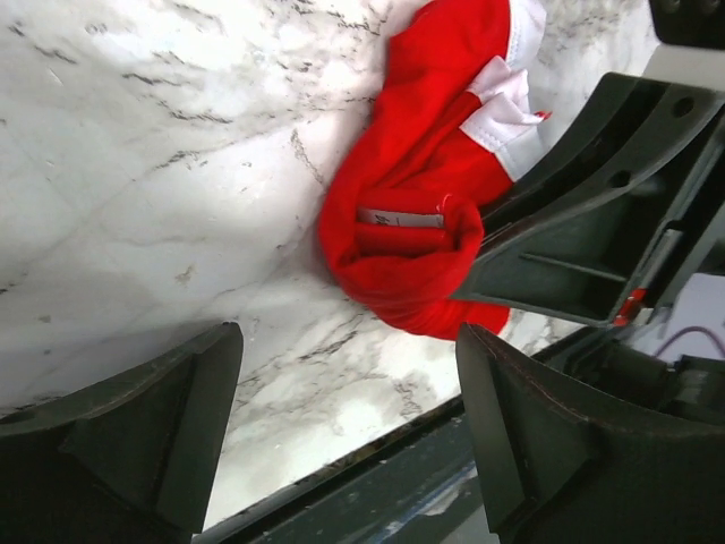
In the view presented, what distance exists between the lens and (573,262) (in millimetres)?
190

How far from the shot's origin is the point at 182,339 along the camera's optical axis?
142mm

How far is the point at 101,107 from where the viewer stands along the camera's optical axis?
0.349 ft

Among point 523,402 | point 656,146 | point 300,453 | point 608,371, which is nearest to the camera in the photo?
point 523,402

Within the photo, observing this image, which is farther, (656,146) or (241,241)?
(656,146)

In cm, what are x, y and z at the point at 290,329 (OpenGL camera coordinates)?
(-2.9, -2.0, -17.2)

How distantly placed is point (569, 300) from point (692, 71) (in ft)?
0.36

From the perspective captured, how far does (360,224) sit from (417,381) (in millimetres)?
123

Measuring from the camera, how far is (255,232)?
0.15 metres

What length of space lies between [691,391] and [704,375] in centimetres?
2.0

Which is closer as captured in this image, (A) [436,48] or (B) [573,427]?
(B) [573,427]

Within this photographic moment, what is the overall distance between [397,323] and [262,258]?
0.198 feet

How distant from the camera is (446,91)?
0.542 ft

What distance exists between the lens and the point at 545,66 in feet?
0.78

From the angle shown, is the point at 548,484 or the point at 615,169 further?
the point at 615,169

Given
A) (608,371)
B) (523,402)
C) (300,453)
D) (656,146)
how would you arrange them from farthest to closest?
(608,371) > (300,453) > (656,146) > (523,402)

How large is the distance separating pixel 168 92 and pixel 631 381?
19.72 inches

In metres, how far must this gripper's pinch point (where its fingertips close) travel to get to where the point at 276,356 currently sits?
0.04

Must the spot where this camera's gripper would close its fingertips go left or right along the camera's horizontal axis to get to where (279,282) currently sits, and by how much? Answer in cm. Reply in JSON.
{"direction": "left", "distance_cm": 2.5}

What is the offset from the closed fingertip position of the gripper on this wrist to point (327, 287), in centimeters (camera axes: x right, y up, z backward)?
(-0.9, 1.5, -3.0)

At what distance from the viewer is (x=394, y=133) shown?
158 mm

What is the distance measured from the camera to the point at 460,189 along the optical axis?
180mm

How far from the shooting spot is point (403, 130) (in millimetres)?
160

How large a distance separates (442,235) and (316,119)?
0.06 meters

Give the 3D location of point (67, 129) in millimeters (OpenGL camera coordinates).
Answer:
(-70, 35, -103)

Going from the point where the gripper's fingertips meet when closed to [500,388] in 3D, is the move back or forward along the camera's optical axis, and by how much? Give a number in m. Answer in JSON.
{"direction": "back", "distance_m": 0.048}

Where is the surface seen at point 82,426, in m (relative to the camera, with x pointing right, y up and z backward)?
(-0.043, -0.023, -0.067)
